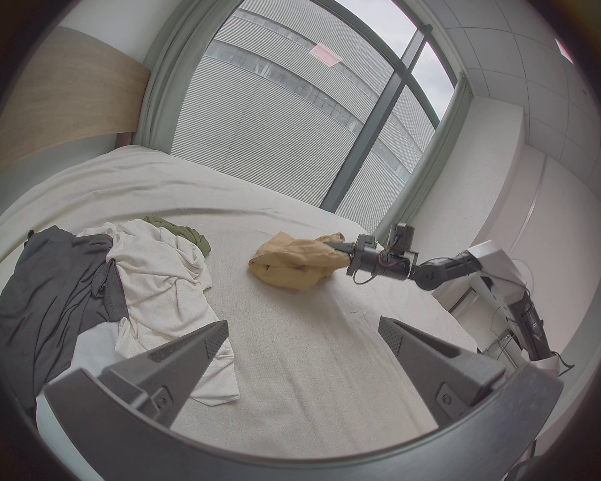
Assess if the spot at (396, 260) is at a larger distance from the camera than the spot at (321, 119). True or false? false
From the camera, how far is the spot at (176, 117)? As far as I can tell, the spot at (176, 117) is 661 millimeters from the camera.
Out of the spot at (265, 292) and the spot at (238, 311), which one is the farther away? Of the spot at (265, 292) and the spot at (238, 311), the one sitting further away is the spot at (265, 292).
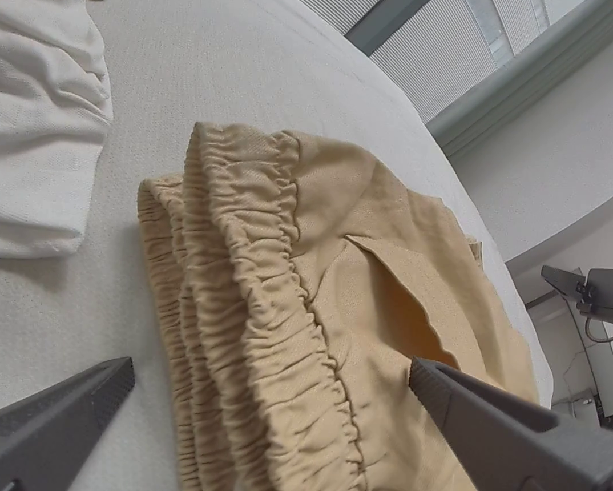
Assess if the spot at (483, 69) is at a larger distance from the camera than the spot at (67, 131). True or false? true
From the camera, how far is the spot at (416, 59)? As far as I can tell, the spot at (416, 59) is 1275 millimeters from the camera.
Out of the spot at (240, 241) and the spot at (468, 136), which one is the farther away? Of the spot at (240, 241) and the spot at (468, 136), the one sitting further away is the spot at (468, 136).
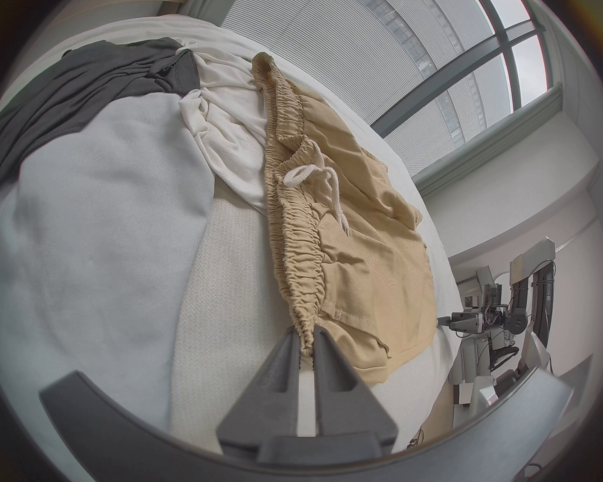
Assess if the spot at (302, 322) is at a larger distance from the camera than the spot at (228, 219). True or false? false
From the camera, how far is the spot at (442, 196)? As far as I can tell, the spot at (442, 196) is 1511 millimeters from the camera.
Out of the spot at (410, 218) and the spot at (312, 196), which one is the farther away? Of the spot at (410, 218) and the spot at (312, 196), the one sitting further away is the spot at (410, 218).
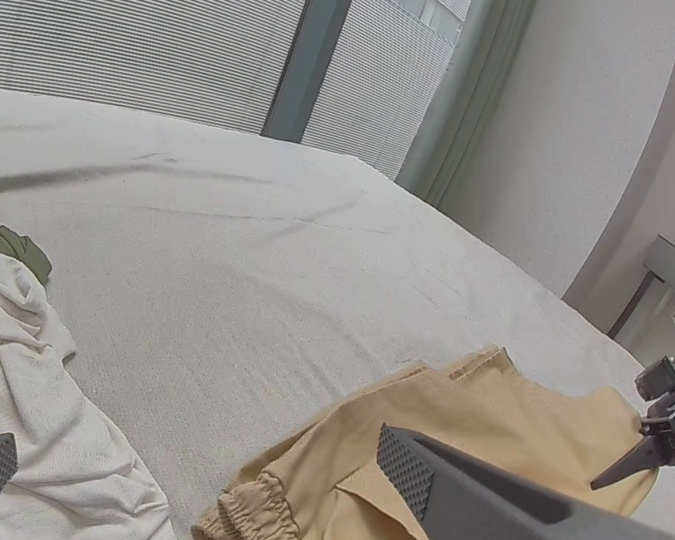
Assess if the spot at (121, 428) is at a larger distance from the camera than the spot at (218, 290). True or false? false
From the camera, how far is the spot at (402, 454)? As far as I can tell, the spot at (402, 454) is 95 millimeters from the camera.
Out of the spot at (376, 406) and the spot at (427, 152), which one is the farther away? Of the spot at (376, 406) and the spot at (427, 152), the one sitting further away is the spot at (427, 152).
